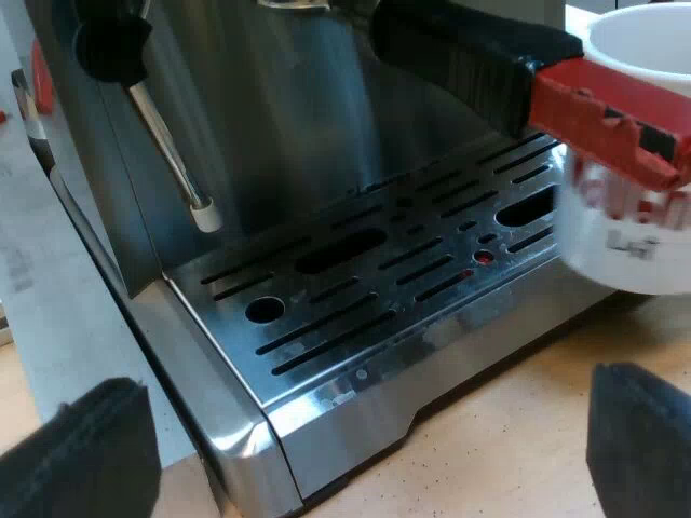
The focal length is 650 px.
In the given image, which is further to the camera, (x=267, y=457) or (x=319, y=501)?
(x=319, y=501)

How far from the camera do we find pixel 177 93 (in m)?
0.306

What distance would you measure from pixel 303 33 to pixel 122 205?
0.403ft

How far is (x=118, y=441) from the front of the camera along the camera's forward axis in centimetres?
10.5

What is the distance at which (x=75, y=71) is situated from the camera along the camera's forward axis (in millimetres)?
283

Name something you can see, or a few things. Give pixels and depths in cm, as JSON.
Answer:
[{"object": "black knob", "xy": [108, 48], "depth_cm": 26.9}, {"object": "steam wand", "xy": [173, 151], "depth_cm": 31.3}, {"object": "mug", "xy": [632, 233], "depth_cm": 26.6}]

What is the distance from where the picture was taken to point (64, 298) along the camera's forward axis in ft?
1.146

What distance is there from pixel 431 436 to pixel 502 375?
2.20 inches

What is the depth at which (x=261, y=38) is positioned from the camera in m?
0.315

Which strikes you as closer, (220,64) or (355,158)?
(220,64)

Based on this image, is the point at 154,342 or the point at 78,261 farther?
the point at 78,261

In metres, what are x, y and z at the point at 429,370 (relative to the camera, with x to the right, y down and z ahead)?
(0.035, 0.044, 0.302)

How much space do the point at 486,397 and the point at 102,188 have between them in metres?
0.216

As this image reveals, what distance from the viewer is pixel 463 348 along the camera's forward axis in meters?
0.310

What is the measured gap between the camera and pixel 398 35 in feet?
0.709

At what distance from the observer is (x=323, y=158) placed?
1.217 ft

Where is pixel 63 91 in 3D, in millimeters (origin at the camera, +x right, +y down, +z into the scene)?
(-125, -80, 285)

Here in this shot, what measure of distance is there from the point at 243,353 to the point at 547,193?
0.672 ft
